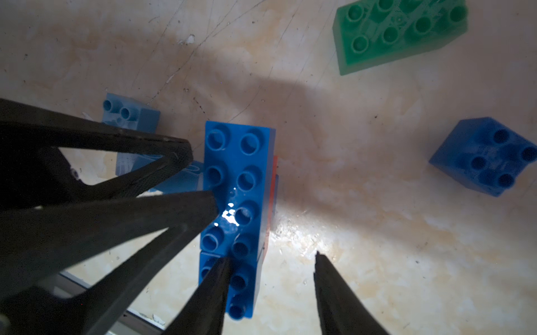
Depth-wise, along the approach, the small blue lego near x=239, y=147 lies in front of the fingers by 19 millimeters.
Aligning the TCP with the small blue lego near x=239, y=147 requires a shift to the left.
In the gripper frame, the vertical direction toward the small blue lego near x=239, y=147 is up.
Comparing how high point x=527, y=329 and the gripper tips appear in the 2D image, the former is lower.
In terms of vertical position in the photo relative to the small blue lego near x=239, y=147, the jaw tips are further down.
